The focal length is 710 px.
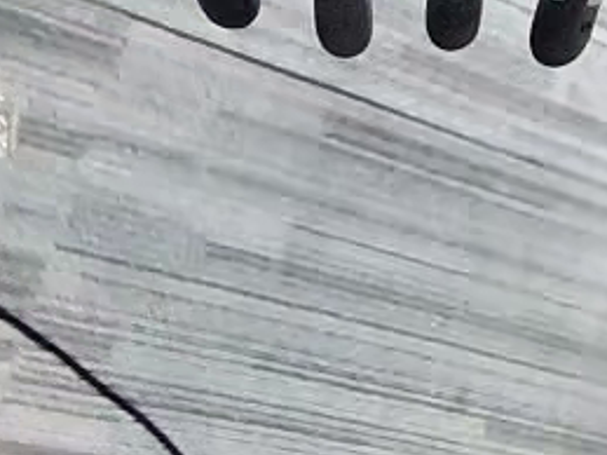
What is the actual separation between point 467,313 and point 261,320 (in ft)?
0.610

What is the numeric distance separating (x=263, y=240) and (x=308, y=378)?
12.4cm

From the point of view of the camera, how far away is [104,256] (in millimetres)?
595

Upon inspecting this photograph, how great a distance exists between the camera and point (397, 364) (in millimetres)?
648

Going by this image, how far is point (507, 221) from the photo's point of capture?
65.6 centimetres

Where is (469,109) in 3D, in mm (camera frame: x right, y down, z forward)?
(152, -108, 640)

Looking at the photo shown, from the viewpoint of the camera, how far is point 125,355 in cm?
60.4

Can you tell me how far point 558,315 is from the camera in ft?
2.218

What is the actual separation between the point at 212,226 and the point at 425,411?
252 millimetres

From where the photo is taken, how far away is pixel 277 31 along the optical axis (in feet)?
1.971

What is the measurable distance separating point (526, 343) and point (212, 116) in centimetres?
35.7

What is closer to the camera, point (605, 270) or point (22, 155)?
point (22, 155)

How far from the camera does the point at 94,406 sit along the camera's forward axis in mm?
604

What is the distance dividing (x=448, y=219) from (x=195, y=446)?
27.4 centimetres

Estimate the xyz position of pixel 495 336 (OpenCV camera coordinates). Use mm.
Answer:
(181, 106, 665)

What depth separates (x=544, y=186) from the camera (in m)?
0.661

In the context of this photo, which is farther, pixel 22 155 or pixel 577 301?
pixel 577 301

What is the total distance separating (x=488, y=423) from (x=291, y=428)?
184 millimetres

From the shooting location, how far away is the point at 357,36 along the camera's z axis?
20.8 centimetres

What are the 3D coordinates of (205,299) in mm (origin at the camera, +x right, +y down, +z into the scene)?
(-73, 55, 611)
